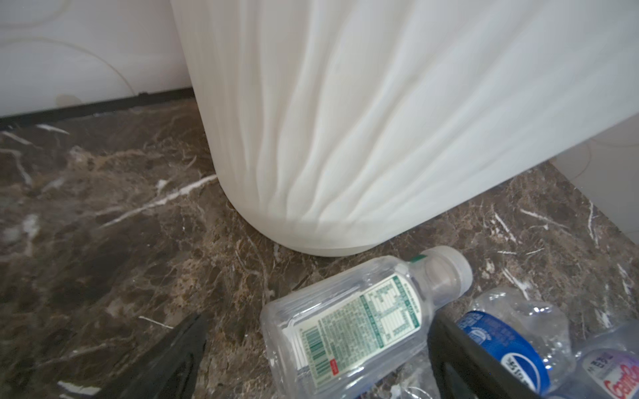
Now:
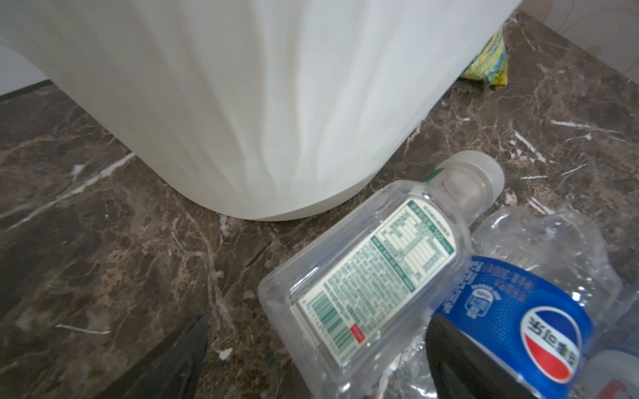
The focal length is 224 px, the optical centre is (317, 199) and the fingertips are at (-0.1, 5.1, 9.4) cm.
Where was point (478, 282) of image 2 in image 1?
[477, 326]
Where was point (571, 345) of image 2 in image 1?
[532, 386]
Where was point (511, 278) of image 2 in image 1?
[500, 330]
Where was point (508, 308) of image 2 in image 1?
[495, 347]
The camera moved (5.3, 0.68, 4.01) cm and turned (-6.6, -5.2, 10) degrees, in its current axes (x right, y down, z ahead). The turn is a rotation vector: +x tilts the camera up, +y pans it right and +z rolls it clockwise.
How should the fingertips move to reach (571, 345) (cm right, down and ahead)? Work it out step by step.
In image 1: (532, 386)
Lens distortion: small, but non-square pixels can throw off triangulation
Depth ≈ 9.3 cm
Right of the camera ≈ 10.7 cm
Down from the camera ≈ 5.7 cm
From the fingertips = (right, down, depth) - fingertips = (10.7, 5.7, 9.3) - (-0.1, 5.1, 9.4) = (10.8, 0.6, -0.1) cm
Between the fingers? no
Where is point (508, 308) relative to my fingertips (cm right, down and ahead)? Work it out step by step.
In image 1: (495, 347)
Lens distortion: small
With the camera's turn undone = (495, 347) rotated by (6.6, 5.2, -10) degrees = (540, 288)
Shift in x = 540 - 508 = 32 px
Pixels from centre = 540 - 317 = 223 px
Depth = (focal length * move right - pixels from centre * move ahead) / shift = (224 * 5.3 - 223 * 4.01) / 32 = (1187.2 - 894.23) / 32 = 292.97 / 32 = 9.2 cm
Right of the camera ≈ 8.0 cm
Down from the camera ≈ 4.2 cm
From the fingertips = (right, down, depth) - fingertips = (8.0, 4.2, 9.2) - (-0.1, 5.1, 9.4) = (8.1, -0.9, -0.2) cm
Between the fingers? no
